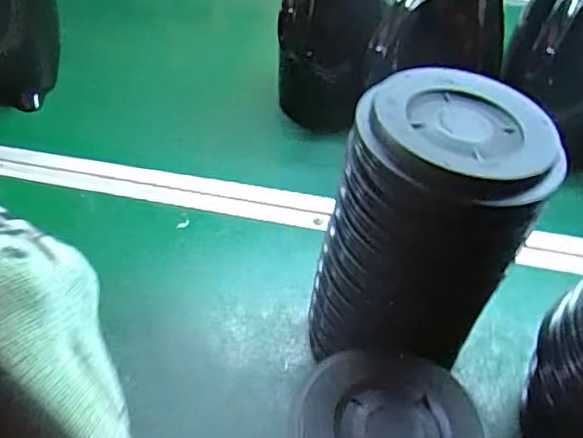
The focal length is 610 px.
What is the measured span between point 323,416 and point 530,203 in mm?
179

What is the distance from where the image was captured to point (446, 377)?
15.48 inches

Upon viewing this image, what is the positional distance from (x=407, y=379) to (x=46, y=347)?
1.012ft

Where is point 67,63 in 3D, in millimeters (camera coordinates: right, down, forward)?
(-443, -307, 1192)

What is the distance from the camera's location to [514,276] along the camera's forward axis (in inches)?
22.28

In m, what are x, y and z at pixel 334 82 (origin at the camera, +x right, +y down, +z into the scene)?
(0.054, -0.171, 0.765)

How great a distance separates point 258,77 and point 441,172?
2.950ft

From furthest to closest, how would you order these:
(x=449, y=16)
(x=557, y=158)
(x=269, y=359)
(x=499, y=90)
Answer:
(x=449, y=16), (x=269, y=359), (x=499, y=90), (x=557, y=158)

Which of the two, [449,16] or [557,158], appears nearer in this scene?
[557,158]

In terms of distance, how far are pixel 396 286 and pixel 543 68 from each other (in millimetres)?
308

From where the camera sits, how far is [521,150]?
35.5cm

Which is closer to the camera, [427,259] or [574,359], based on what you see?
[427,259]

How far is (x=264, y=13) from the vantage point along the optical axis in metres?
1.061

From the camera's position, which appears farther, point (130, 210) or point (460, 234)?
point (130, 210)

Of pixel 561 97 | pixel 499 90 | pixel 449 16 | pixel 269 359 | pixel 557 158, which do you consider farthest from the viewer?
pixel 561 97

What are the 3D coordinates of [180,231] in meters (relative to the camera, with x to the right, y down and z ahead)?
(-0.109, 0.012, 0.596)

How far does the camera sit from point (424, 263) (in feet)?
1.210

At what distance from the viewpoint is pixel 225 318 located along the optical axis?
1.726 ft

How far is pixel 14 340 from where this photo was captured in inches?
4.59

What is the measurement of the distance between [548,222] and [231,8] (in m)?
0.677

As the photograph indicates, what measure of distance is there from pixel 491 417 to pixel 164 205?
0.361m

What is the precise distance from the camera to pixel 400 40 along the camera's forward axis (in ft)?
1.873

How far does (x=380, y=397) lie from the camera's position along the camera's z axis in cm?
38.6
